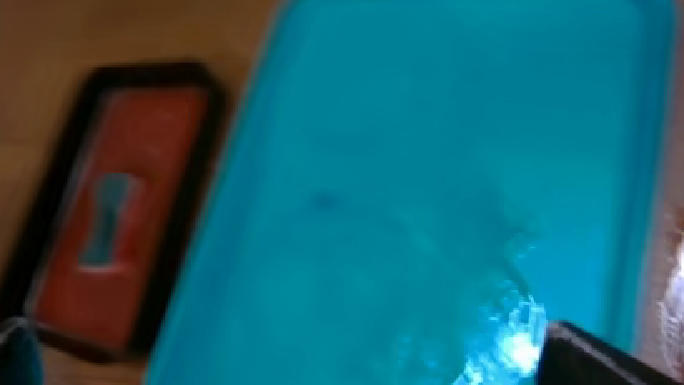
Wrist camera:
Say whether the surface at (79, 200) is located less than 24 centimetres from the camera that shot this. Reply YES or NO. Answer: NO
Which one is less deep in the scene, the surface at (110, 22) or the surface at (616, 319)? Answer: surface at (616, 319)
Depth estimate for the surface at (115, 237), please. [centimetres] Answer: 49.2
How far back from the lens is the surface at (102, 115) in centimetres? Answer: 56.4
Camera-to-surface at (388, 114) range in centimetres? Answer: 41.7
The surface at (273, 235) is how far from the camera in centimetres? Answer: 42.5
